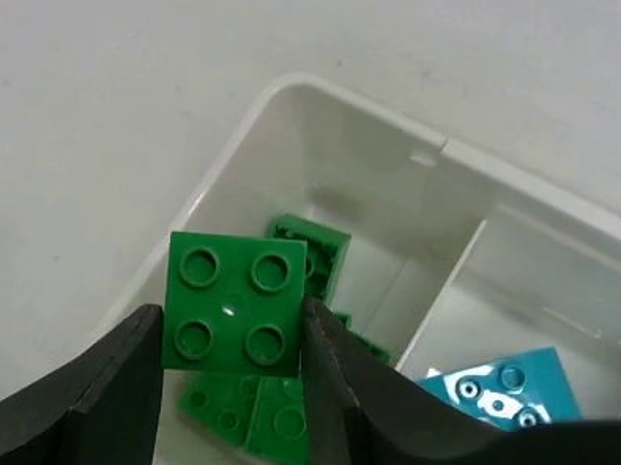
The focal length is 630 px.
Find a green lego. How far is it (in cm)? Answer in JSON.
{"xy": [235, 289], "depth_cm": 14.1}
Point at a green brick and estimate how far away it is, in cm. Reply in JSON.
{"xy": [216, 399], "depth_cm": 26.2}
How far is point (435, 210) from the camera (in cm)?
24.3
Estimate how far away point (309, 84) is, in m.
0.22
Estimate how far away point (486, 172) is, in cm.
20.0
